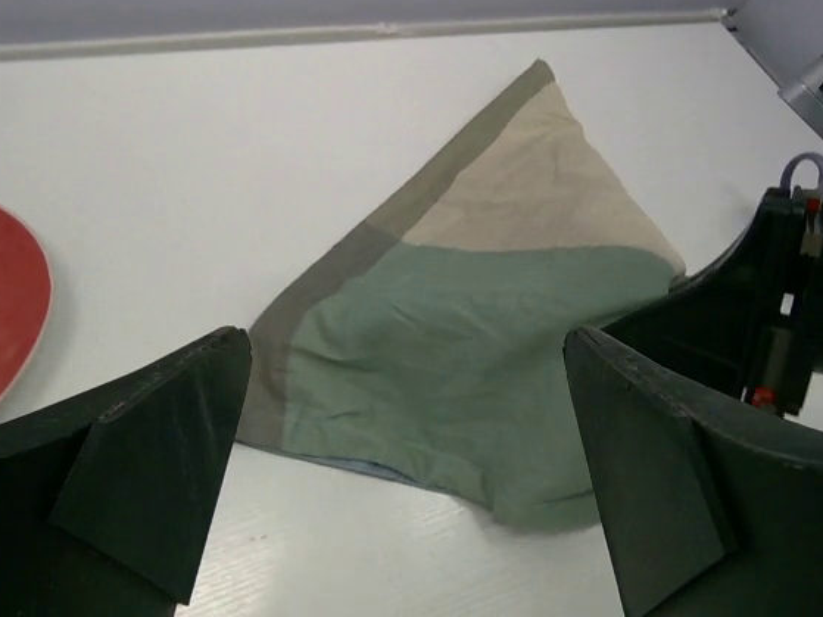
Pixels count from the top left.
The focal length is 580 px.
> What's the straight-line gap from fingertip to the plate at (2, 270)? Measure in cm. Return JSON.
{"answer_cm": 37.8}
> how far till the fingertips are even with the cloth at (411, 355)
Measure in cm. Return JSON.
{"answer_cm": 13.7}
